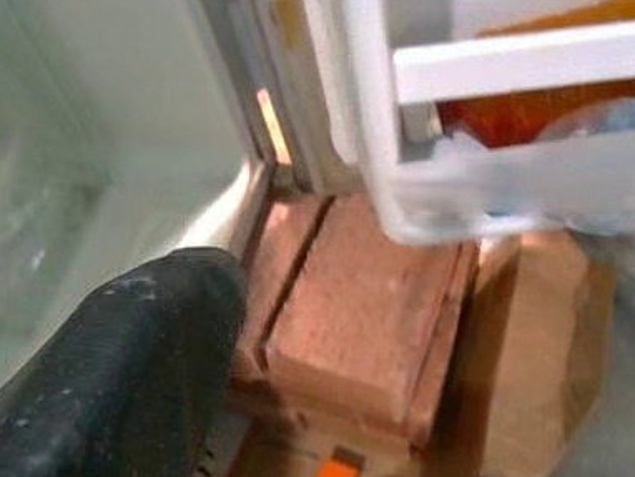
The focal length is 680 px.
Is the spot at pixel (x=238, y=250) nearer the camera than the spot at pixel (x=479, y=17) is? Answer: nope
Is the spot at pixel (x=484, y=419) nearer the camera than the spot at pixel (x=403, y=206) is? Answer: nope
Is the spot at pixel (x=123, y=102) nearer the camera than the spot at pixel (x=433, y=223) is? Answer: nope
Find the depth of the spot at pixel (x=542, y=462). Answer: 510 millimetres
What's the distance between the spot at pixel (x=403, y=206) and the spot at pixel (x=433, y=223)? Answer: 19 millimetres
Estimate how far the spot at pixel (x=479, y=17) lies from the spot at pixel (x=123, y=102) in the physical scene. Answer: 217 millimetres
